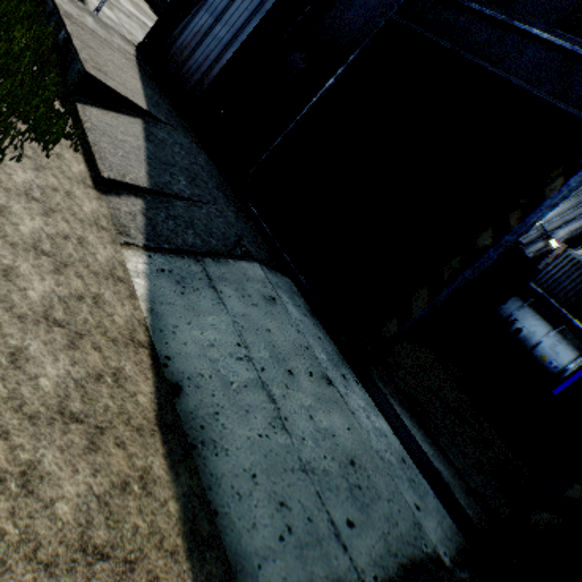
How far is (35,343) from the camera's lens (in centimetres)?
415

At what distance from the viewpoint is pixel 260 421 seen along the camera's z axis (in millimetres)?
5486

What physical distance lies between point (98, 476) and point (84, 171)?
4.97m

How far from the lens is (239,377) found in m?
5.80

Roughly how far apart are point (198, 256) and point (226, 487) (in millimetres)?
3394

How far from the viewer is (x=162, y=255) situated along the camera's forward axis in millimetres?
6745

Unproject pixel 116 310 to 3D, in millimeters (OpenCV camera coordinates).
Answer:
(-1916, 202, 5371)

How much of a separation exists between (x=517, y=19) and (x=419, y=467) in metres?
6.46

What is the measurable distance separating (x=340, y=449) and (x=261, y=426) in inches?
37.2

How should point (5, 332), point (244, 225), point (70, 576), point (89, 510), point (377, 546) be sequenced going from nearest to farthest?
point (70, 576)
point (89, 510)
point (5, 332)
point (377, 546)
point (244, 225)

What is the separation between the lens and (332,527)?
16.4 feet

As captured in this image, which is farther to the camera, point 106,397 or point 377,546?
point 377,546

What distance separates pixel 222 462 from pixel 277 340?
2069 millimetres

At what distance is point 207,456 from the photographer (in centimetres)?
483

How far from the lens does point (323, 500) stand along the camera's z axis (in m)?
5.18

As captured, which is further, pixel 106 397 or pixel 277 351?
pixel 277 351

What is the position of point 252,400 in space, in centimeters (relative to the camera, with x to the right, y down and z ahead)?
(-45, 115, 564)

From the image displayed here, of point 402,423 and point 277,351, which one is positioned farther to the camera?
point 402,423

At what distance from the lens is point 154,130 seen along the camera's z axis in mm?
9624

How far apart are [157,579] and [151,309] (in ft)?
9.60

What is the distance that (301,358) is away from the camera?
261 inches

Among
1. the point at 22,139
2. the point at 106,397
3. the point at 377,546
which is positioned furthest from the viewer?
the point at 22,139

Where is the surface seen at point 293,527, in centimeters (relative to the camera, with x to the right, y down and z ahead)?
(-2, 203, 479)
